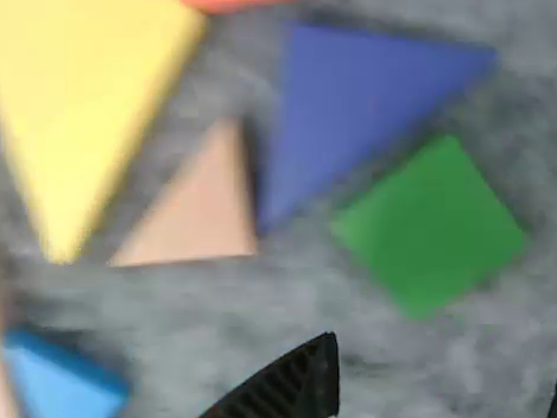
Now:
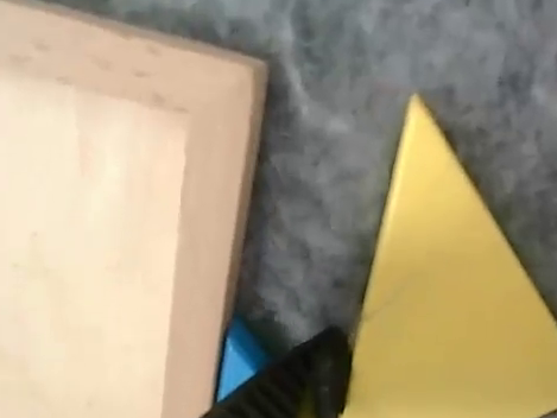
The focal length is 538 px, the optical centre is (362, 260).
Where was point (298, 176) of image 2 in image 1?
[37, 283]
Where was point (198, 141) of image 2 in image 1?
out of view
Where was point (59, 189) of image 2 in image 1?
out of view
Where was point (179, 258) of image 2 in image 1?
out of view
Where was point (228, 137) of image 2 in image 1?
out of view
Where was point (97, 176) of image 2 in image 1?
out of view
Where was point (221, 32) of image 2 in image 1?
out of view
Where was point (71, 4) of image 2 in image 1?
out of view
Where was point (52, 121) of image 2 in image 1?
out of view
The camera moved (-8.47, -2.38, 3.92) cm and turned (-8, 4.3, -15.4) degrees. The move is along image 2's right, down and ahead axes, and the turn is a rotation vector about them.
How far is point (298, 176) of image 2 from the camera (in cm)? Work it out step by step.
Match in image 1: (37, 283)
Lens distortion: small
Without the rotation = (37, 283) rotated by (8, -4.3, 15.4) degrees = (-10, 109)
Parallax in x = -10 - 298 = -308 px
Pixels from centre = -10 - 362 = -372 px
Depth = (focal length × move right - pixels from centre × move ahead) / parallax = (538 × (-8.47) - (-372) × 3.92) / (-308) = (-4556.86 - (-1458.24)) / (-308) = -3098.62 / (-308) = 10.1 cm
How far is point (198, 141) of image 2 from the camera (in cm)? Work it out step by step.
Match in image 1: out of view, so can't triangulate
Depth ≈ 8.9 cm
